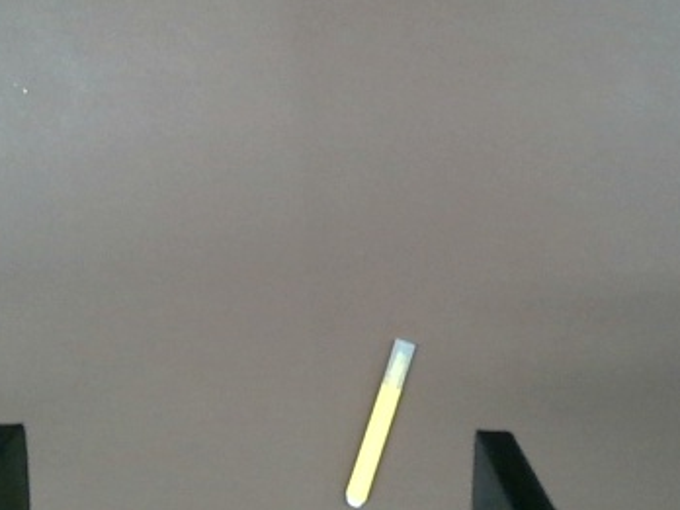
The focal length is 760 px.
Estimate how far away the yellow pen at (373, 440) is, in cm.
58.6
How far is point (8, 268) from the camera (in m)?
0.592
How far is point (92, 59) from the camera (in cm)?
58.6
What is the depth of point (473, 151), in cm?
57.2
